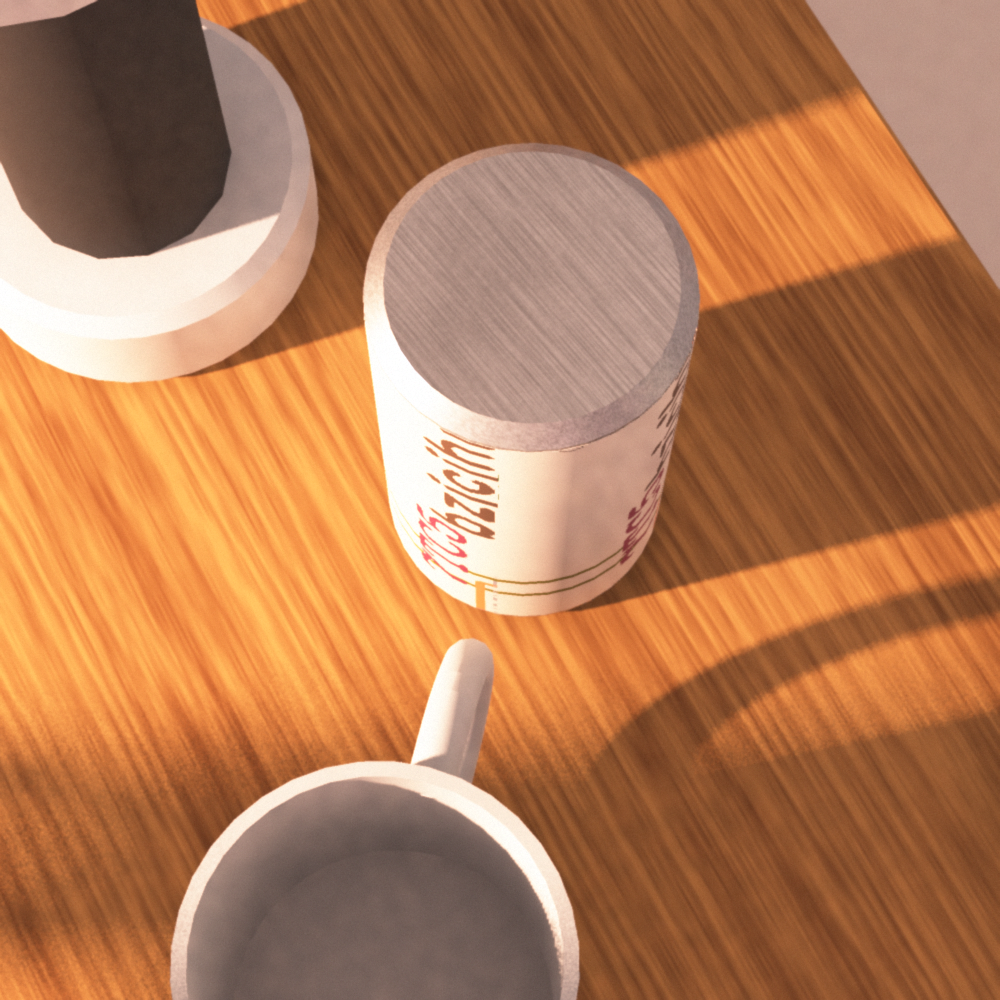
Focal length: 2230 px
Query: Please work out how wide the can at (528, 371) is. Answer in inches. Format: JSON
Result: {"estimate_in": 2.6}
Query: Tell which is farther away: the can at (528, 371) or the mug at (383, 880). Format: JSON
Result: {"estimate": "mug"}
